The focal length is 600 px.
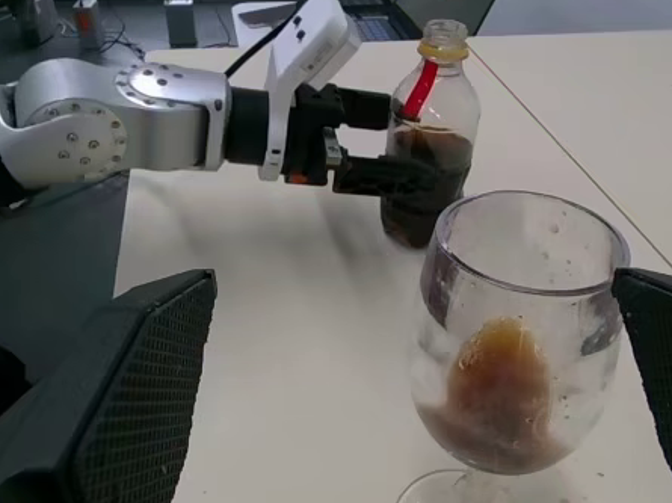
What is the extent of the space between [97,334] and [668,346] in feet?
0.259

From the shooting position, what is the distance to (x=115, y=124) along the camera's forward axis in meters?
0.332

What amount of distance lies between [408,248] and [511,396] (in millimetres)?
260

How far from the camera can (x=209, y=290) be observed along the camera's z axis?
0.333ft

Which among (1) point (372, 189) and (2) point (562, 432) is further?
(1) point (372, 189)

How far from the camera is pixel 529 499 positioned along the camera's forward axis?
30.5cm

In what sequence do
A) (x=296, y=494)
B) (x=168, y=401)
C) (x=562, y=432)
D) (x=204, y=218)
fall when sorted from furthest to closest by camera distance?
(x=204, y=218), (x=296, y=494), (x=562, y=432), (x=168, y=401)

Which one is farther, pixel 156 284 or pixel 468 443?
pixel 468 443

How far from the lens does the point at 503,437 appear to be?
7.58 inches

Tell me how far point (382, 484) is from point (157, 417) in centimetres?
26.6

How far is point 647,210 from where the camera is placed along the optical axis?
505 mm

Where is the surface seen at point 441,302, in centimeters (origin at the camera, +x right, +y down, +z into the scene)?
(3.5, 1.7, 19.6)

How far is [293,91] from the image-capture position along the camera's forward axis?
34.6 centimetres

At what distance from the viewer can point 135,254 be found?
43.9cm

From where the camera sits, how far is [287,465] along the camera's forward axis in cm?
32.7

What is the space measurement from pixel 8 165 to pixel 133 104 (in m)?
0.075

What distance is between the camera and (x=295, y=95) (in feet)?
1.153

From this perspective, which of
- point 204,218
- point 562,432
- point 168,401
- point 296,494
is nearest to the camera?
point 168,401

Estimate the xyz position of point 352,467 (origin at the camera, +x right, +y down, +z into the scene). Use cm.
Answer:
(0.9, 11.6, 32.6)

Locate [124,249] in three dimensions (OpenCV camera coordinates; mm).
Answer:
(-154, -2, 441)

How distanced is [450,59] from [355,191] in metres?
0.101

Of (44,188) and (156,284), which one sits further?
(44,188)

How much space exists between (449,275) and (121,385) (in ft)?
0.446
